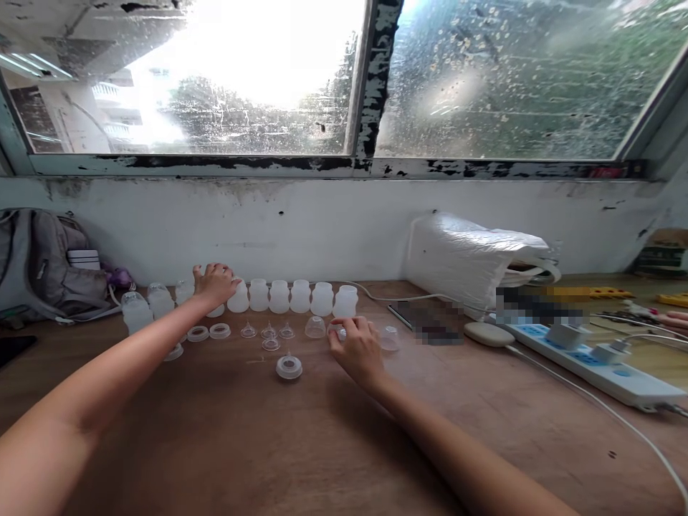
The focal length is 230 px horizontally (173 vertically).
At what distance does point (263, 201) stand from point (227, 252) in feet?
0.756

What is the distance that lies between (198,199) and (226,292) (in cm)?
36.9

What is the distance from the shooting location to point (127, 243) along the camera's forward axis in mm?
507

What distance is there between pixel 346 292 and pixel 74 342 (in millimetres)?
604

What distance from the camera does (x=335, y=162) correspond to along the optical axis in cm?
66.0

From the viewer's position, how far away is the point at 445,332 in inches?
22.25

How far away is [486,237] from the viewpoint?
62.2cm

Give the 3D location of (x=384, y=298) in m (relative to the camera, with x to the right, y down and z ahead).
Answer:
(0.105, 0.153, 0.706)

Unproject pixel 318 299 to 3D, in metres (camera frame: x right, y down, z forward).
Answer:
(-0.062, 0.130, 0.547)

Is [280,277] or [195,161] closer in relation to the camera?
[195,161]

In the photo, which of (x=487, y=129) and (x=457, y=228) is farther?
(x=487, y=129)

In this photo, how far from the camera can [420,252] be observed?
0.752 meters

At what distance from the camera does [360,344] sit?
14.06 inches

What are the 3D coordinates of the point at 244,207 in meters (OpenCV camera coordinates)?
(-0.269, -0.187, 0.582)

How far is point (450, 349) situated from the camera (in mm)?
519

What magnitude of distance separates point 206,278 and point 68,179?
519 millimetres

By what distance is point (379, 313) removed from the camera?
61.3 centimetres

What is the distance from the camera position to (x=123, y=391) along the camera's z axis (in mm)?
162

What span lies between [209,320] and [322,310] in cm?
26.9

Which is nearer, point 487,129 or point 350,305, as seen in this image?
point 350,305

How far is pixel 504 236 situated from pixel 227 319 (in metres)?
0.649
